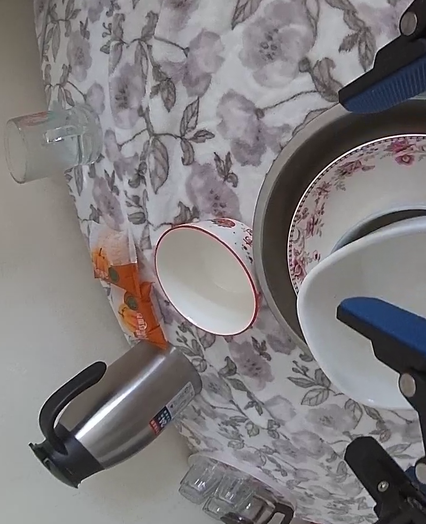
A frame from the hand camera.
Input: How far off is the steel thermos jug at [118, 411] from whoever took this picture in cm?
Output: 41
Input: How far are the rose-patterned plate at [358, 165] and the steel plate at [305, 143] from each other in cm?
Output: 4
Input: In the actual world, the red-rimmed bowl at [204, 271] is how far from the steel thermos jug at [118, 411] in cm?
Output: 24
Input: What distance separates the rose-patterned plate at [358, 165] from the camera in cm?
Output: 19
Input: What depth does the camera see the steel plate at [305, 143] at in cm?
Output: 19
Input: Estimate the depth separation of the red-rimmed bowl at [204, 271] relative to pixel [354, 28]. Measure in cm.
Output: 19
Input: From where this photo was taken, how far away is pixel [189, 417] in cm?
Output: 61
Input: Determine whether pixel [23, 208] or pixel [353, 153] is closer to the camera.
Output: pixel [353, 153]
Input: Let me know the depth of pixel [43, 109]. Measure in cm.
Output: 47
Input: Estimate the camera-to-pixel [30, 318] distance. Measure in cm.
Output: 48
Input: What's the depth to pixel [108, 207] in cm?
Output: 44
